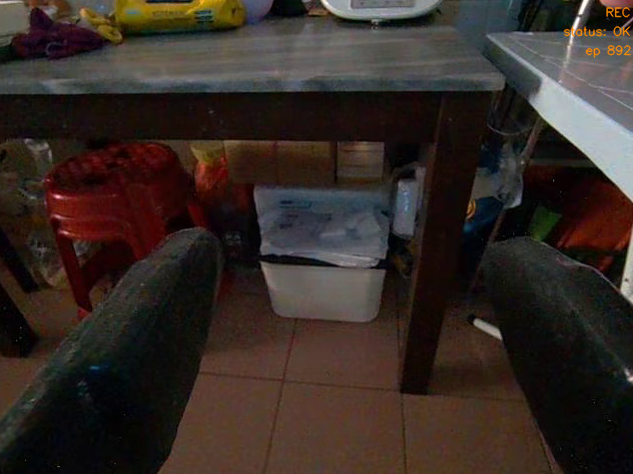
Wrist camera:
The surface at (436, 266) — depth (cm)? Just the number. 68.7
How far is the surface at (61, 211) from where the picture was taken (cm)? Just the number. 83.9
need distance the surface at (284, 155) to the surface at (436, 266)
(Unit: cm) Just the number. 56.8
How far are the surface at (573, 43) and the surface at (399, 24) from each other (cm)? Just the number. 32.0
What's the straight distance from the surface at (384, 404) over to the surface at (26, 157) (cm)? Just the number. 121.3
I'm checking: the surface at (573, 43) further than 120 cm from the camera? No.
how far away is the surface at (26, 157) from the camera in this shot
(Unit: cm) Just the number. 118.8
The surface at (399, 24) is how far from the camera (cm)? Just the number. 81.5
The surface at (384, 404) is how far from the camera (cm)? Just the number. 90.7
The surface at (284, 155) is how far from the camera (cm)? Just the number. 109.1
